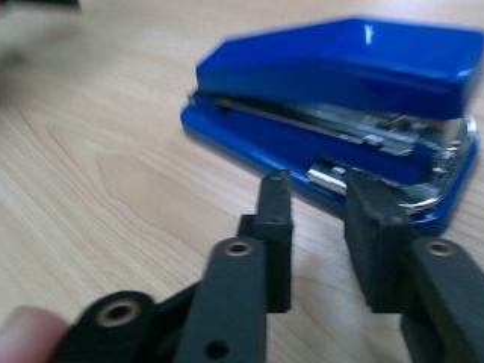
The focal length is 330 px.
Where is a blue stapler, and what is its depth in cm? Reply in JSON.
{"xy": [327, 99], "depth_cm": 9.7}
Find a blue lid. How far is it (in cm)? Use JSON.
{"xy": [365, 64], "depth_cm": 8.1}
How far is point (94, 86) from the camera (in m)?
0.23
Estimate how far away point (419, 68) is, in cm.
8.3
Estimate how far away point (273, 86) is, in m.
0.12
